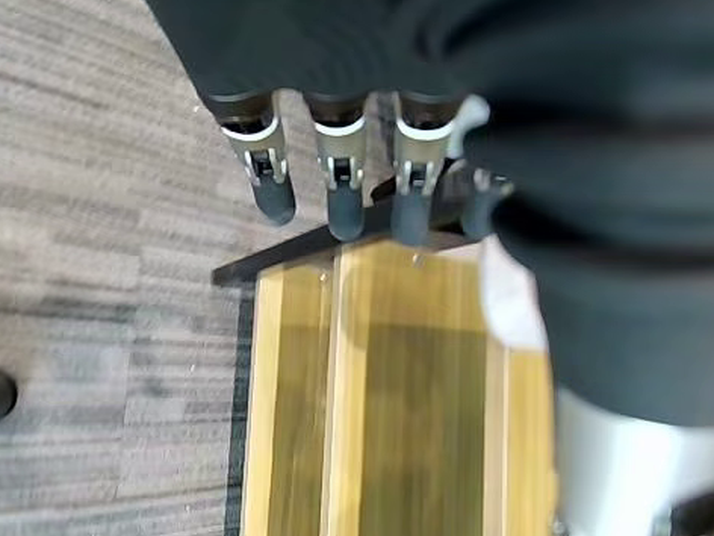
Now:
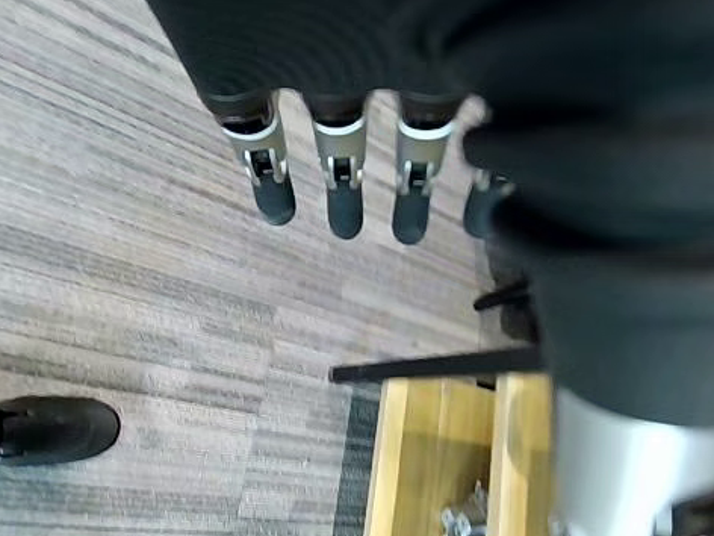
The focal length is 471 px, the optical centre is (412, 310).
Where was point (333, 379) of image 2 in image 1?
[215, 282]
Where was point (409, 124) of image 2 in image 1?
on the gripper
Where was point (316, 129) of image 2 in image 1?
on the gripper
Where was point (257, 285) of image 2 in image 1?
[112, 189]
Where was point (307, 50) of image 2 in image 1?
on the gripper
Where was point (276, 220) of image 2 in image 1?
on the gripper
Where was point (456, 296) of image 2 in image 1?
hidden
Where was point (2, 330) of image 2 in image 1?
out of view
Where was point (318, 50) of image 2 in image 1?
on the gripper
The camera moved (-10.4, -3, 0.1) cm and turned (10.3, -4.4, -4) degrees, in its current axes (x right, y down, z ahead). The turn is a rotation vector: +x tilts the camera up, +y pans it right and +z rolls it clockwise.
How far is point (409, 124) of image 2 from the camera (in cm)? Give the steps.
Match in image 1: it moves with the camera, so can't triangulate
Depth by eye: about 13.4 cm
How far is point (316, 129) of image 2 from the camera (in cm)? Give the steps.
Match in image 1: it moves with the camera, so can't triangulate
Depth by eye: about 14.5 cm
